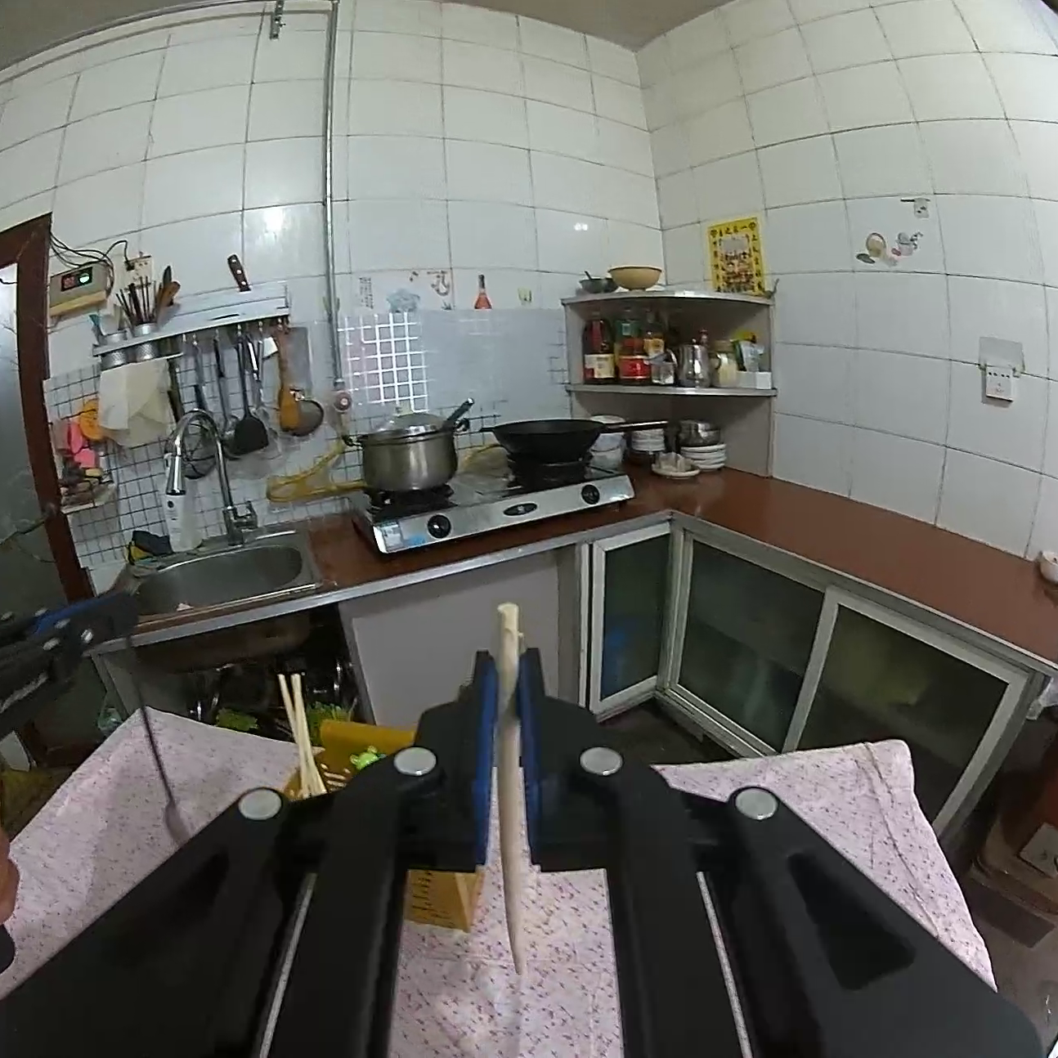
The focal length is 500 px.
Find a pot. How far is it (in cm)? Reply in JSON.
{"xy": [409, 454], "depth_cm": 117.5}
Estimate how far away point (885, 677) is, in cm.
84.4
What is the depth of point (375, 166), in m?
1.256
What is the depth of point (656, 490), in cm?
155.5
